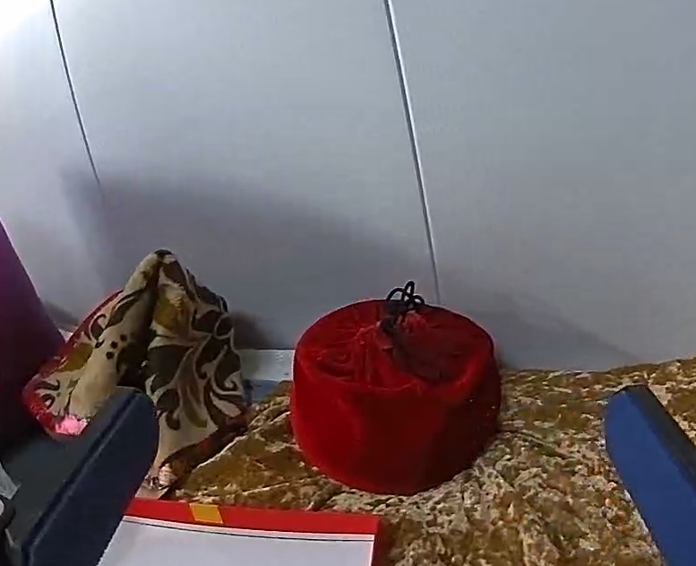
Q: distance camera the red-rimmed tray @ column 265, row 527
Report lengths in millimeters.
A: Approximately 381 mm.
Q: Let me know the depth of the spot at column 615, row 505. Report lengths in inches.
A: Approximately 13.2 in.
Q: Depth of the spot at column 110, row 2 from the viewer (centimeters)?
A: Approximately 48.4 cm.
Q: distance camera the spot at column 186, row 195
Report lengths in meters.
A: Approximately 0.560 m.
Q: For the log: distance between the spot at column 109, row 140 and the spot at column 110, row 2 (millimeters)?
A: Approximately 155 mm.
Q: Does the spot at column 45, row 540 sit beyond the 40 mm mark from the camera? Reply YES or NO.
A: YES.
